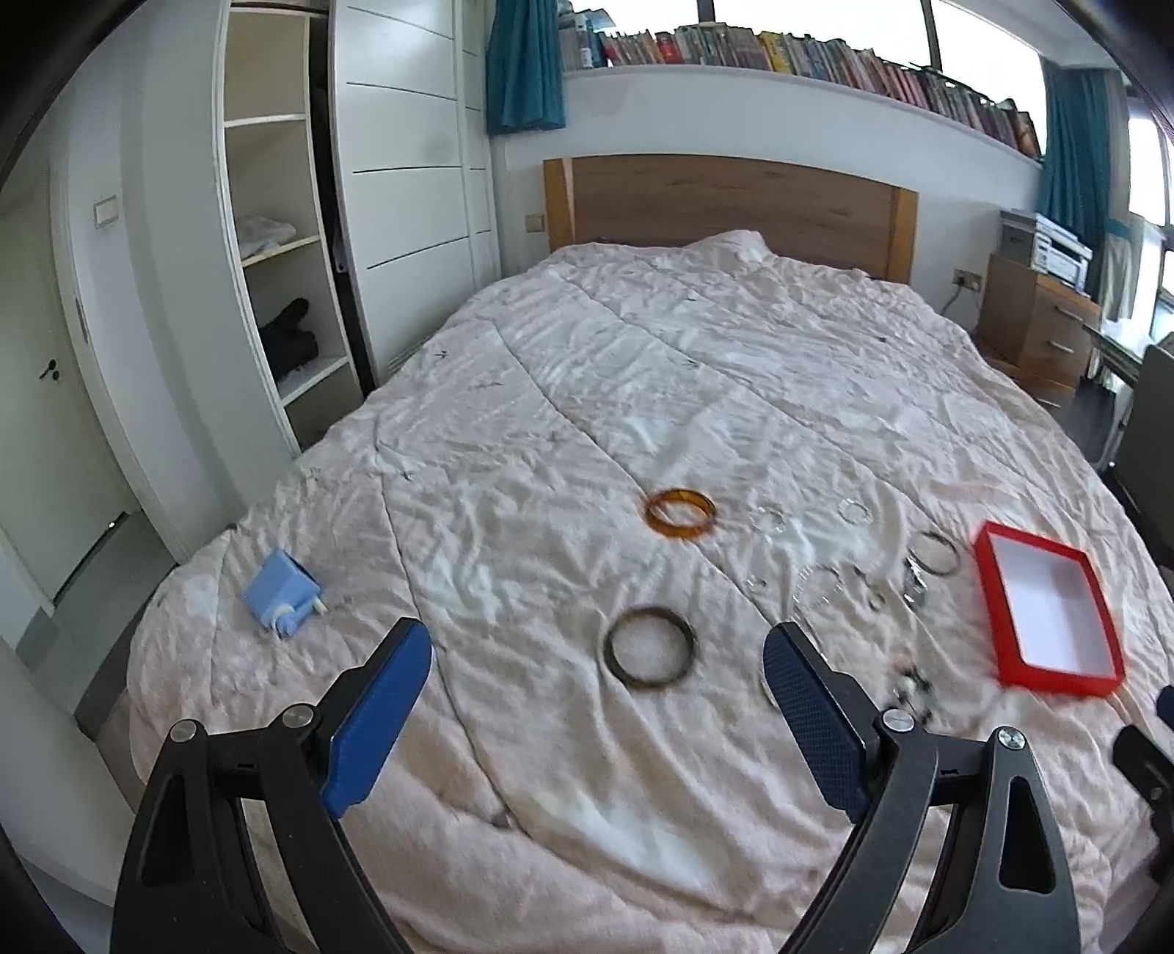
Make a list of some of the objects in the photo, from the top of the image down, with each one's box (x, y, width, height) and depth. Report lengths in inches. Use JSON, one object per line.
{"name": "amber bangle", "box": [644, 488, 73, 51], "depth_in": 18.4}
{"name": "silver ring", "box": [837, 498, 37, 28], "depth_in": 18.2}

